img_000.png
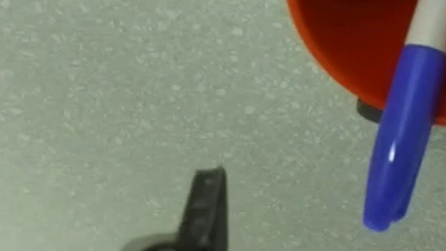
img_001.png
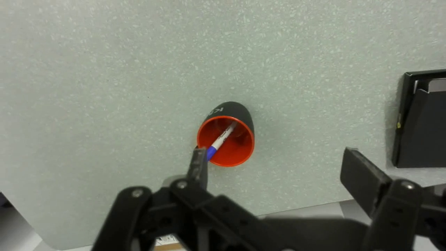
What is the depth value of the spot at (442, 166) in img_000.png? Approx. 29.7 cm.
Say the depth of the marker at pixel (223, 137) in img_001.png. Approx. 40.5 cm.
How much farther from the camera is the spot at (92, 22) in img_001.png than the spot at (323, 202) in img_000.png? 8.3 cm.
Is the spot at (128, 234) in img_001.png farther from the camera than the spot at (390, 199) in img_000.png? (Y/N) N.
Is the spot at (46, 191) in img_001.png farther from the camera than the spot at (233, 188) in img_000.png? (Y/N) Y.
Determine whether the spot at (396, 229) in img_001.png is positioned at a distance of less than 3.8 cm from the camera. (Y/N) N.
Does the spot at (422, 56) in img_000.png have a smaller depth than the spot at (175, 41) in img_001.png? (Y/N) Y.
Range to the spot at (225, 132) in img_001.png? Approx. 41.0 cm.
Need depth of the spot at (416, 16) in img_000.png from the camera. Approx. 16.0 cm.
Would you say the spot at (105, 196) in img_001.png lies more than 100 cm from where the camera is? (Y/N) N.
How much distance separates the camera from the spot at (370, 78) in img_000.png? Approx. 17.0 cm.
